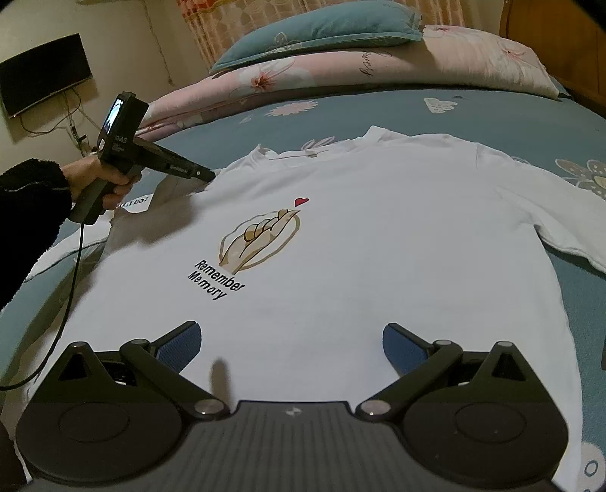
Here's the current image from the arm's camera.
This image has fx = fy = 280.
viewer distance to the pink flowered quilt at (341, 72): 64.7 cm
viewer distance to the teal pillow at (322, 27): 59.9 cm
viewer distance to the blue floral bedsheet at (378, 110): 48.1 cm
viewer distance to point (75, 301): 25.9 cm
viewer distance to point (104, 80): 146.4 cm
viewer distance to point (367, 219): 21.8 cm
